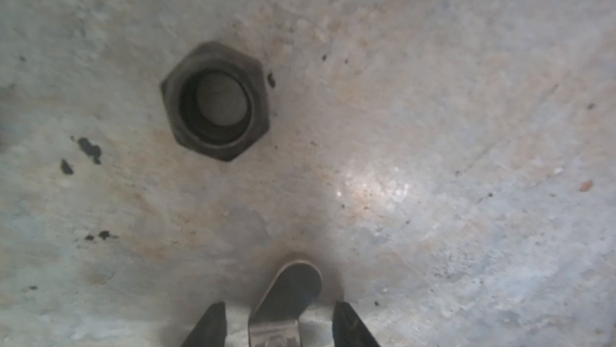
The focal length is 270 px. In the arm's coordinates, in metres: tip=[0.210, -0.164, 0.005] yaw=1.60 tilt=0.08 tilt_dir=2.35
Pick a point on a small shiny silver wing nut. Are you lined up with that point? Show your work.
Small shiny silver wing nut: at (294, 287)
Spot straight below the gripper: (278, 317)
Error right in the image: about 0.005 m
Error up in the image: about 0.015 m
Image right, in the arm's axes = (cos(yaw), sin(yaw)) = (cos(1.60), sin(1.60)) = (-0.029, 1.000)
Image up, in the arm's axes = (-sin(yaw), cos(yaw)) = (-1.000, -0.029)
Move = error right * image right + error up * image up = 0.005 * (-0.029, 1.000) + 0.015 * (-1.000, -0.029) = (-0.015, 0.005) m
New position = tip + move = (0.210, -0.164) + (-0.015, 0.005) = (0.195, -0.159) m
Distance to move = sqrt((-0.015)^2 + 0.005^2) = 0.016 m
Lined up (within 0.02 m)? 0.016 < 0.02, so yes
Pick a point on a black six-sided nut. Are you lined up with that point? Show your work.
Black six-sided nut: at (216, 100)
Spot straight below the gripper: (278, 317)
Error right in the image: about -0.014 m
Error up in the image: about 0.071 m
Image right, in the arm's axes = (cos(yaw), sin(yaw)) = (cos(1.60), sin(1.60)) = (-0.029, 1.000)
Image up, in the arm's axes = (-sin(yaw), cos(yaw)) = (-1.000, -0.029)
Move = error right * image right + error up * image up = -0.014 * (-0.029, 1.000) + 0.071 * (-1.000, -0.029) = (-0.071, -0.016) m
New position = tip + move = (0.210, -0.164) + (-0.071, -0.016) = (0.139, -0.180) m
Distance to move = sqrt((-0.071)^2 + (-0.016)^2) = 0.073 m
Lined up (within 0.02 m)? 0.073 >= 0.02, so no
